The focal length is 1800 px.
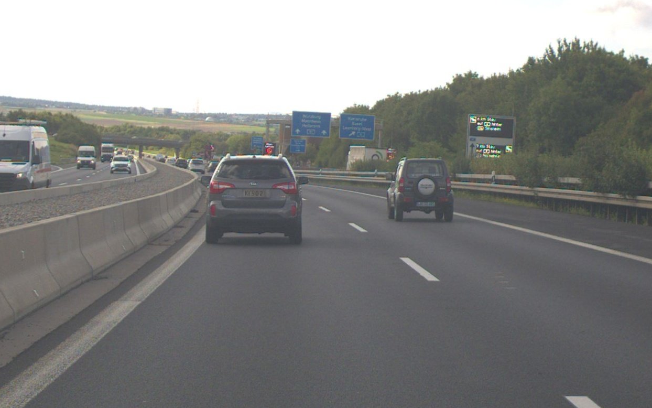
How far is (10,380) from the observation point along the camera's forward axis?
12653mm

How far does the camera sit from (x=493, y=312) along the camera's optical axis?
60.8ft

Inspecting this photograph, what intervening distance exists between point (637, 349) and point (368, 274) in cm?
1002

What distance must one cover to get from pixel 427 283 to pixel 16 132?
125 feet

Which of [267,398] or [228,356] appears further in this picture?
[228,356]

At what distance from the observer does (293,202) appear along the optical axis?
32.5 meters

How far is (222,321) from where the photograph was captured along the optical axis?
57.3ft

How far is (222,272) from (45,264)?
5.65 metres

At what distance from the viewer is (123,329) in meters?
16.6

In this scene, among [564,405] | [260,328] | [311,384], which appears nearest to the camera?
[564,405]

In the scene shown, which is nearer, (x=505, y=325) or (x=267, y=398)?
(x=267, y=398)

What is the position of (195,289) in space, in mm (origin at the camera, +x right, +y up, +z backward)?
(-1573, -1027, -21672)

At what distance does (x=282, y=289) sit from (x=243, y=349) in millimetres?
6839

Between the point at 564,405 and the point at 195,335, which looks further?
the point at 195,335

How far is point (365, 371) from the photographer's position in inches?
525

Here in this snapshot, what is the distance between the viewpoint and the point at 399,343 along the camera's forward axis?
15640mm

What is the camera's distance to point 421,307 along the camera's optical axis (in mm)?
19157

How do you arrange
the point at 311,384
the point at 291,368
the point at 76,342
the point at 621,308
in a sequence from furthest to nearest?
the point at 621,308 → the point at 76,342 → the point at 291,368 → the point at 311,384

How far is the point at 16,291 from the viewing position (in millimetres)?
17117

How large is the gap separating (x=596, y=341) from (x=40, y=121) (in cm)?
4631

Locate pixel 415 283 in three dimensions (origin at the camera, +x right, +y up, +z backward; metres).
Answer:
(1.15, -1.02, -23.18)

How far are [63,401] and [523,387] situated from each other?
3.26m

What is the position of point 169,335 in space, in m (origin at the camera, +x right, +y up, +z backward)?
(-1.38, -1.15, -15.84)
